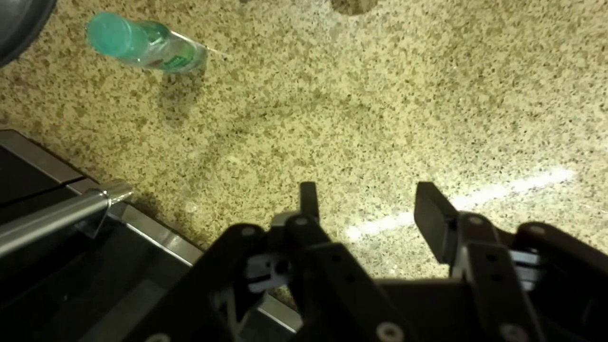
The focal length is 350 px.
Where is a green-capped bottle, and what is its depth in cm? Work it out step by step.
Position in the image: (147, 45)
Edge pixels: (141, 66), (151, 21)
Size in pixels = √((151 − 141)² + (66 − 21)²) = 46 px
Physical size ≈ 2.9 cm
Distance = focal length × physical size / size in pixels = 350 × 2.9 / 46 = 22.1 cm
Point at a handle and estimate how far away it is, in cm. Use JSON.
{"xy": [54, 218], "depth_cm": 20.2}
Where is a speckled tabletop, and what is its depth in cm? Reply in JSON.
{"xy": [332, 118], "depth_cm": 30.7}
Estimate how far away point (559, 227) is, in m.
0.312
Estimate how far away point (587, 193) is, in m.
0.305
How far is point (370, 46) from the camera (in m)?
0.294
